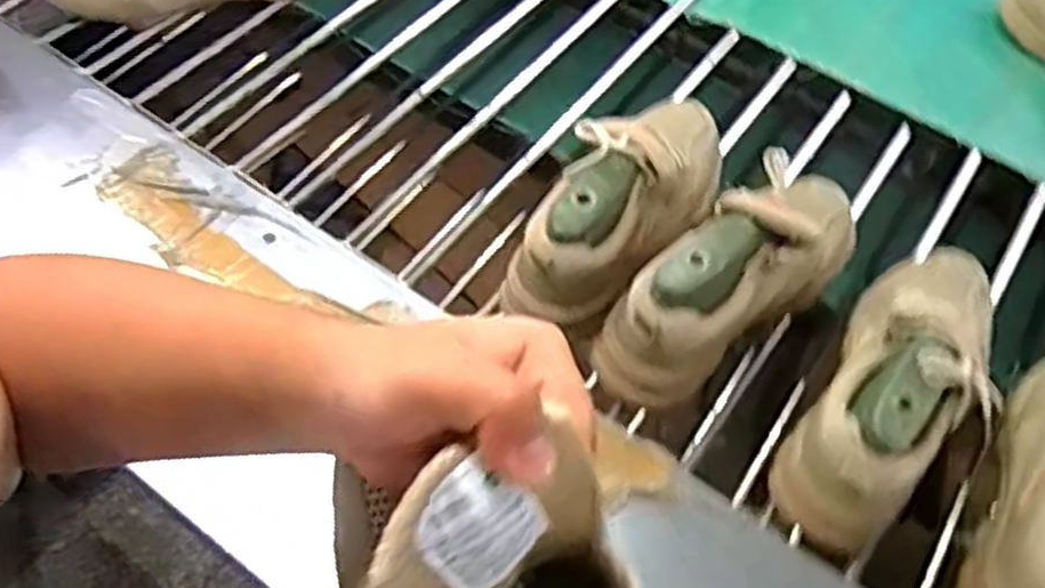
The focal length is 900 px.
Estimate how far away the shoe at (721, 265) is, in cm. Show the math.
Opposite edges: (609, 397), (837, 184)
Physical span parallel to the image plane ≈ 25.9 cm
Span in pixels = sqrt((837 - 609)^2 + (397 - 184)^2) = 312 px
Distance from the camera = focal length * physical span / span in pixels = 900 * 25.9 / 312 = 74.7 cm
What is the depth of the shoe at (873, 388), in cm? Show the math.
Opposite edges: (977, 262), (822, 553)
Physical span parallel to the image plane ≈ 25.1 cm
Span in pixels = sqrt((977 - 822)^2 + (553 - 262)^2) = 330 px
Distance from the camera = focal length * physical span / span in pixels = 900 * 25.1 / 330 = 68.5 cm
